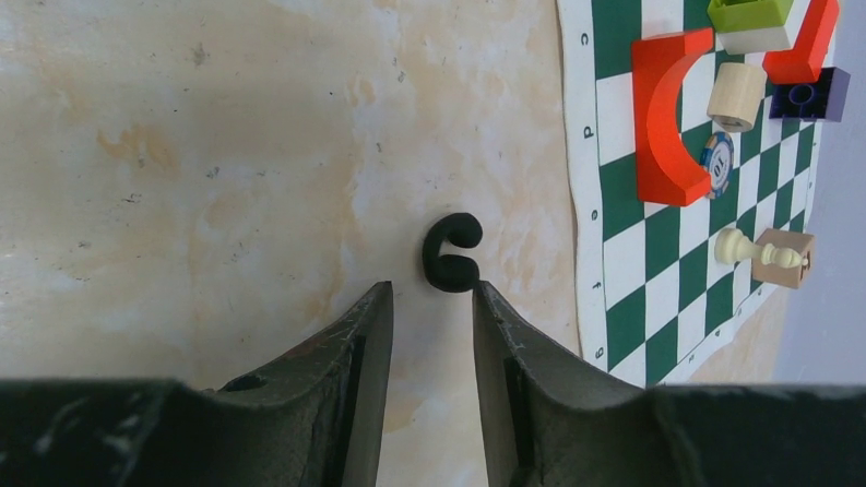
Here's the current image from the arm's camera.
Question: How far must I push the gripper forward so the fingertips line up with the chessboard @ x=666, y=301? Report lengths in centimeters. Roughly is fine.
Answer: 6

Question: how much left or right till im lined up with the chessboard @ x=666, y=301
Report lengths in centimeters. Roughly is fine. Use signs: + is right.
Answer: 13

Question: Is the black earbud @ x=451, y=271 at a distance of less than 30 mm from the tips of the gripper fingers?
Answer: yes

